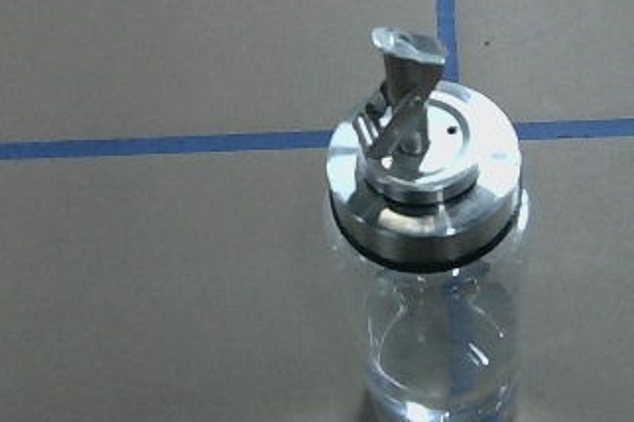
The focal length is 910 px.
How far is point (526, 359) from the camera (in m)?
0.377
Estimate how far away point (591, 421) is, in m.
0.362
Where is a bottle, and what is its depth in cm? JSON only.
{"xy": [426, 210], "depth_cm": 22.8}
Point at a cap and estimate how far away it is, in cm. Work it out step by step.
Location: (426, 154)
Edge pixels: (339, 124), (520, 195)
Span in the image = √((520 - 339)² + (195 - 124)²) = 194 px
Actual span ≈ 5.2 cm
Depth = focal length · actual span / span in the image = 910 · 5.2 / 194 = 24.4 cm
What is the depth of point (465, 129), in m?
0.232
